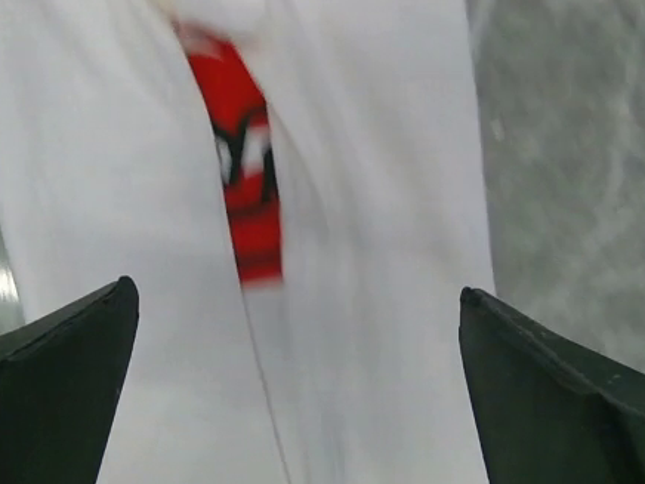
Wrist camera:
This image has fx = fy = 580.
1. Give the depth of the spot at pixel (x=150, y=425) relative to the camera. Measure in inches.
Around 11.8 inches.
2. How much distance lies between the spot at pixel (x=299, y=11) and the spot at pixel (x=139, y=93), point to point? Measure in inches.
Around 3.5 inches.
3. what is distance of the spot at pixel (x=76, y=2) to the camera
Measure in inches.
Around 10.1 inches.
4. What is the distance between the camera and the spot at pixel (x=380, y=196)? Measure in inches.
Around 12.1 inches.
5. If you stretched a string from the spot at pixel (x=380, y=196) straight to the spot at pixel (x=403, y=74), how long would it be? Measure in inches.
Around 2.6 inches.
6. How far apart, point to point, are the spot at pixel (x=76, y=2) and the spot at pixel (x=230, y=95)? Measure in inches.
Around 3.1 inches.
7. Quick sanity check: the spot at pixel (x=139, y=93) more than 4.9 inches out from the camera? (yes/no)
Yes.
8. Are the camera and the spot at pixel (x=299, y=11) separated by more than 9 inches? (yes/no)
Yes.
